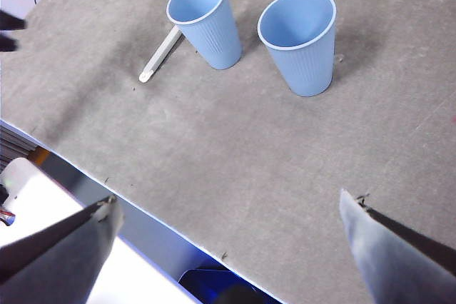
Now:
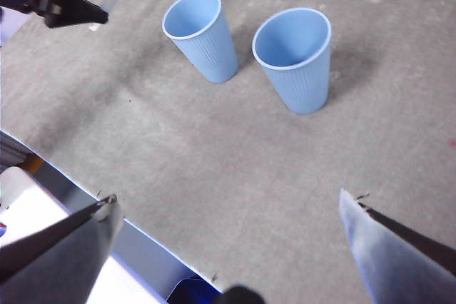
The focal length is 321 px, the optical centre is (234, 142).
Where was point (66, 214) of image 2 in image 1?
[74, 201]
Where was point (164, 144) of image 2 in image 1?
[170, 130]
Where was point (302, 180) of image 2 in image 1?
[309, 161]
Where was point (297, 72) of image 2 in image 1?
[303, 52]
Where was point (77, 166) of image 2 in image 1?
[84, 154]
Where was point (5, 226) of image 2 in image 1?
[14, 215]
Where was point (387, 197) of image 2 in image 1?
[393, 173]
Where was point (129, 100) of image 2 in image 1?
[133, 89]
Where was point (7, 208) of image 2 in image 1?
[15, 197]
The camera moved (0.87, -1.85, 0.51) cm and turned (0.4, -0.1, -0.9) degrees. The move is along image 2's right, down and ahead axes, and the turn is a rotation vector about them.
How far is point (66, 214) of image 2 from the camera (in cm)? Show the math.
Match in image 1: (74, 201)
Lens distortion: small
With the camera's turn undone = (74, 201) rotated by (-0.4, 0.1, 0.9) degrees = (74, 201)
Disparity in y = 201 − 214 = -13 px
Pixels from centre = 201 − 142 = 59 px
Depth = (focal length × move down − pixels from centre × move ahead) ÷ disparity = (321 × (-1.85) − 59 × 0.51) ÷ (-13) = (-593.85 − 30.09) ÷ (-13) = -623.94 ÷ (-13) = 48.0 cm
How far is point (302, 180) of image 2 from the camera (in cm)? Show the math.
Match in image 1: (309, 161)
Lens distortion: small
With the camera's turn undone = (309, 161) rotated by (-0.4, 0.1, 0.9) degrees = (309, 164)
Disparity in y = 164 − 180 = -16 px
Pixels from centre = 164 − 142 = 22 px
Depth = (focal length × move down − pixels from centre × move ahead) ÷ disparity = (321 × (-1.85) − 22 × 0.51) ÷ (-16) = (-593.85 − 11.22) ÷ (-16) = -605.07 ÷ (-16) = 37.8 cm
